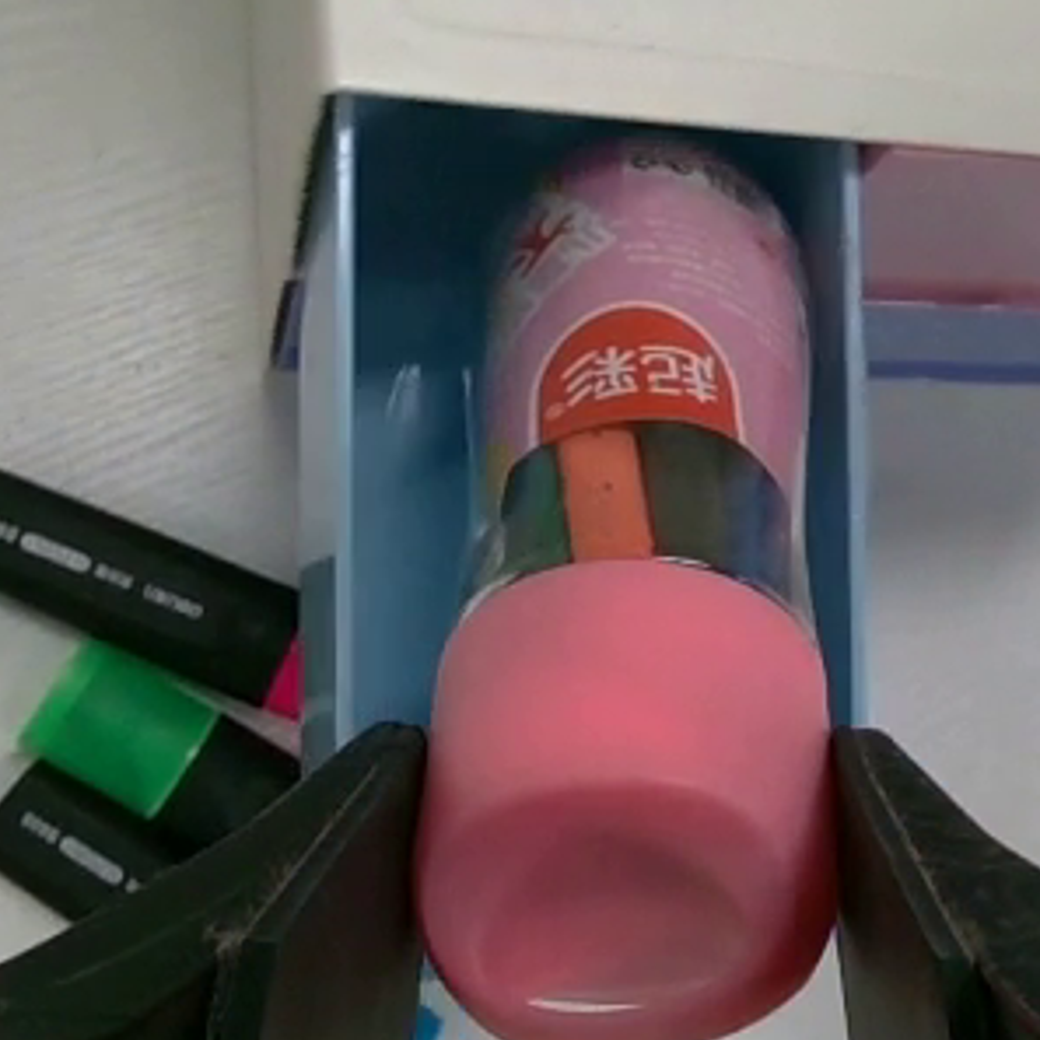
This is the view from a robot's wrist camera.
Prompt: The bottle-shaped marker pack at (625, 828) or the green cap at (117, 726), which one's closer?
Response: The bottle-shaped marker pack is closer to the camera.

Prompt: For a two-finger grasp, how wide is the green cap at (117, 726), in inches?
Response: My estimate is 1.2 inches.

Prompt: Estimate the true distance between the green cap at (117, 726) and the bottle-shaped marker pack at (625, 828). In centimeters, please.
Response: I get 20.0 centimeters.

